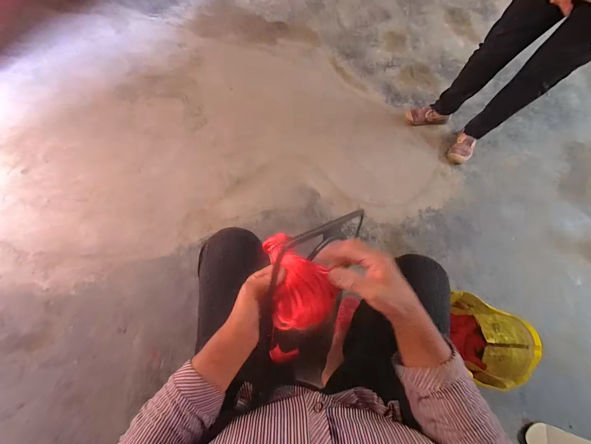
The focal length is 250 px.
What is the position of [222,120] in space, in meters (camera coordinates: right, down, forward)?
(-0.366, -0.505, 1.244)

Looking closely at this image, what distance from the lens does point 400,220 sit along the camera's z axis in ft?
3.399

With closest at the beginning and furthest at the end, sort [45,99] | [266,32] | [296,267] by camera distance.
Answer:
1. [296,267]
2. [45,99]
3. [266,32]

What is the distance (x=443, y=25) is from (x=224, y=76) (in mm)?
1369

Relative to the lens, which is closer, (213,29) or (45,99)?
(45,99)

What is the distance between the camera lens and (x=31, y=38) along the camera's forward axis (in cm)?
144.6

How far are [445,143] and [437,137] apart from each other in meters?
0.050

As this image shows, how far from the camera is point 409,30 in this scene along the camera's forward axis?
5.088 ft

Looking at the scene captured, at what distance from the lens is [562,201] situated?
3.662 feet

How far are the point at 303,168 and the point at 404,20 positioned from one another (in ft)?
4.368

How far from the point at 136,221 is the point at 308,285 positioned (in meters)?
0.961

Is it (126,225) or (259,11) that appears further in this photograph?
(259,11)

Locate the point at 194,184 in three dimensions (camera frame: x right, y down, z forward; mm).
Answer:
(-448, -165, 1099)

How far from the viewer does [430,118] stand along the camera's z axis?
1.223 meters

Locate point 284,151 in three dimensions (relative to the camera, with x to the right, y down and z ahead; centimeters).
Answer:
(-5.4, -33.1, 117.2)

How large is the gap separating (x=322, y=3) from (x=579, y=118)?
1.650 metres

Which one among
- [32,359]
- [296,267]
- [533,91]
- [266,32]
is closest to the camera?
[296,267]

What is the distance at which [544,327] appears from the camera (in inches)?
34.27

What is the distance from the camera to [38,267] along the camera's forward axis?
940 mm

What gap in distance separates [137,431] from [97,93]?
156.9 cm

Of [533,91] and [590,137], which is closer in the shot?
[533,91]

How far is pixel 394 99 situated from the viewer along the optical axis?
133.3 cm

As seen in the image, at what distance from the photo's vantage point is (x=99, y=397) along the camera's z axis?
0.787m
